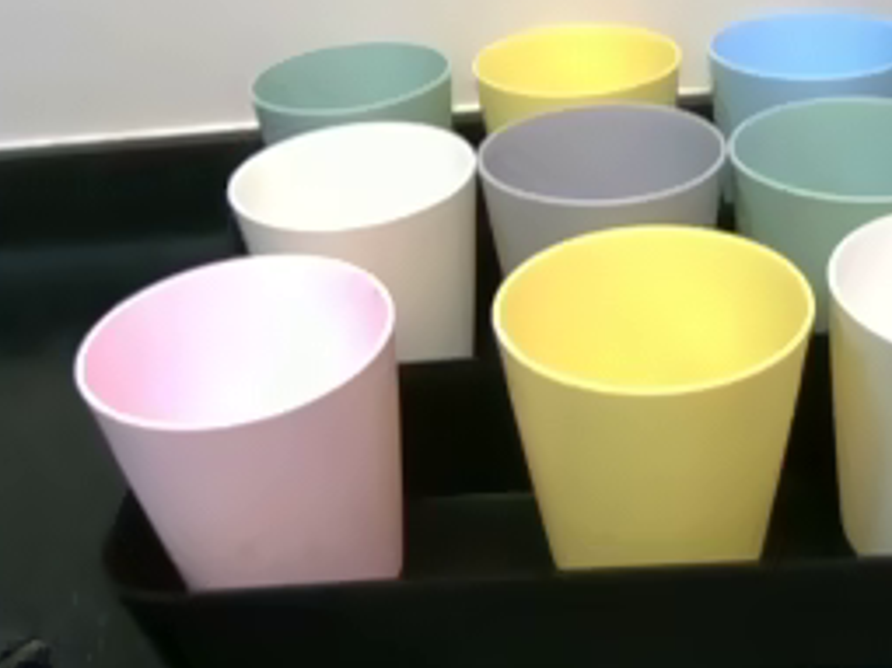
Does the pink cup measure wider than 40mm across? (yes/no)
yes
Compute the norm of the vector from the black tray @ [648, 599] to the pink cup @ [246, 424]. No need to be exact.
106mm
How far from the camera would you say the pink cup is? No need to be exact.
257mm
